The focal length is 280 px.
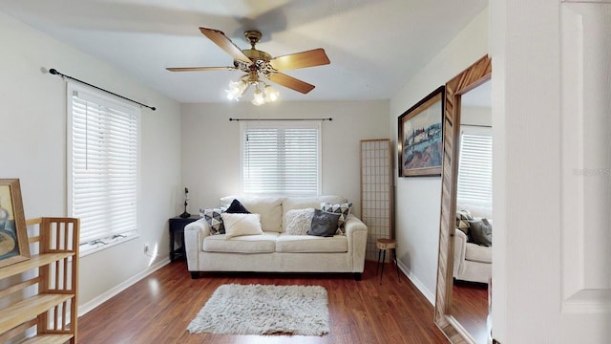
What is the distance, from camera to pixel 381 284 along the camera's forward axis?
10.3 ft

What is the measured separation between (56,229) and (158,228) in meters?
1.71

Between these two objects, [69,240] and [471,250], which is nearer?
[471,250]

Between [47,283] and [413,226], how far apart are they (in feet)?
11.1

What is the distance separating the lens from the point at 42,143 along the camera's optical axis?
2189 mm

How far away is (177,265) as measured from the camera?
12.5ft

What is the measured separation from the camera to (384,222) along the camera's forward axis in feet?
12.9

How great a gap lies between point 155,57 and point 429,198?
9.86ft

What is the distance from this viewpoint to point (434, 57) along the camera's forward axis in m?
2.63

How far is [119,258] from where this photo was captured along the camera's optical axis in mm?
2990

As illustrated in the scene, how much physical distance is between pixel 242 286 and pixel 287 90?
8.16 ft

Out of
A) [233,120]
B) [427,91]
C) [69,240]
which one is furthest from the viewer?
[233,120]

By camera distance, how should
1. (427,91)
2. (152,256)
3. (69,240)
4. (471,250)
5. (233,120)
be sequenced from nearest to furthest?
(471,250) → (69,240) → (427,91) → (152,256) → (233,120)

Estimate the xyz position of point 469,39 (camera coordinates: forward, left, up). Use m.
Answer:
(2.06, -1.22, 0.98)

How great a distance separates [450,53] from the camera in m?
2.35

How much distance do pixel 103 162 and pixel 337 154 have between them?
9.62 ft

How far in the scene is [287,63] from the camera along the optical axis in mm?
2074

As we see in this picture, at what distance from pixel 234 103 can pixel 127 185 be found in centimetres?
190

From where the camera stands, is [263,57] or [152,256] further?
[152,256]

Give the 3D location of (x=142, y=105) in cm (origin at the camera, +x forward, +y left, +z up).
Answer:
(337, 198, 81)

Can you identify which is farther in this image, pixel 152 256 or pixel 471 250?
pixel 152 256

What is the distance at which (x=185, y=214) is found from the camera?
4078 millimetres

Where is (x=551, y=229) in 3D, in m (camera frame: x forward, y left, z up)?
(0.50, -0.44, -0.10)
